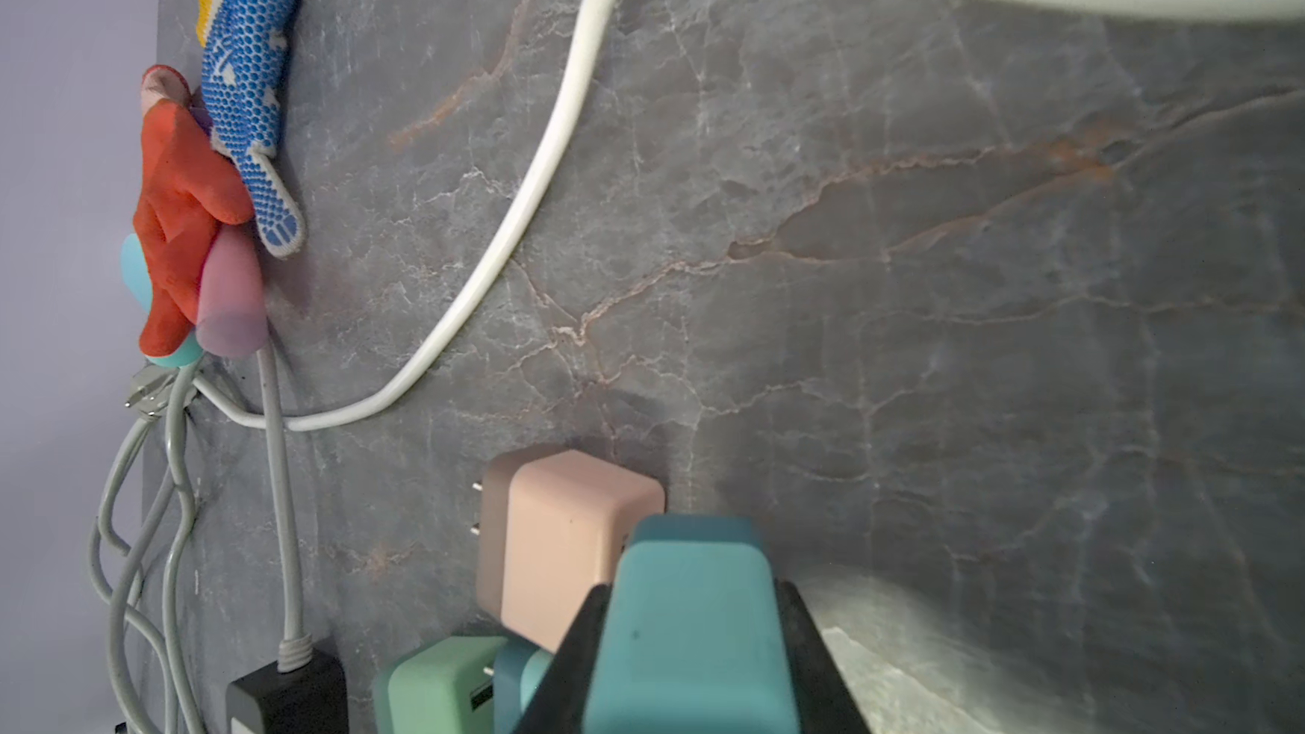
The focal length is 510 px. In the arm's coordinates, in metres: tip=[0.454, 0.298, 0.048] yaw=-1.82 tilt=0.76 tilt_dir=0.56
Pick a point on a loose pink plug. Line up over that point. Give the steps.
Loose pink plug: pixel (575, 539)
Where the gripper would land: (756, 553)
Gap right in the image ~ -0.035 m
Gap up in the image ~ 0.003 m
Image right, in the arm's axes = (cos(yaw), sin(yaw)) = (cos(-1.82), sin(-1.82)) = (-0.247, -0.969)
Image up, in the arm's axes = (-sin(yaw), cos(yaw)) = (0.969, -0.247)
Move = gap right * image right + gap up * image up = -0.035 * (-0.247, -0.969) + 0.003 * (0.969, -0.247) = (0.012, 0.033) m
Goal = tip + move = (0.454, 0.298) + (0.012, 0.033) = (0.466, 0.331) m
Distance to move = sqrt(0.012**2 + 0.033**2) = 0.035 m
Already lined up (within 0.02 m)? 0.035 >= 0.02, so no
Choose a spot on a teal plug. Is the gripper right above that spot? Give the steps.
Teal plug: pixel (691, 677)
Where the gripper would land: (756, 553)
Gap right in the image ~ 0.021 m, ignoring height (the point only appears left of the landing spot because of the viewpoint)
Gap up in the image ~ 0.011 m, ignoring height (the point only appears below the landing spot because of the viewpoint)
Image right, in the arm's axes = (cos(yaw), sin(yaw)) = (cos(-1.82), sin(-1.82)) = (-0.247, -0.969)
Image up, in the arm's axes = (-sin(yaw), cos(yaw)) = (0.969, -0.247)
Move = gap right * image right + gap up * image up = 0.021 * (-0.247, -0.969) + 0.011 * (0.969, -0.247) = (0.005, -0.023) m
Goal = tip + move = (0.454, 0.298) + (0.005, -0.023) = (0.459, 0.275) m
Distance to move = sqrt(0.005**2 + (-0.023)**2) = 0.024 m
Lined up (within 0.02 m)? 0.024 >= 0.02, so no
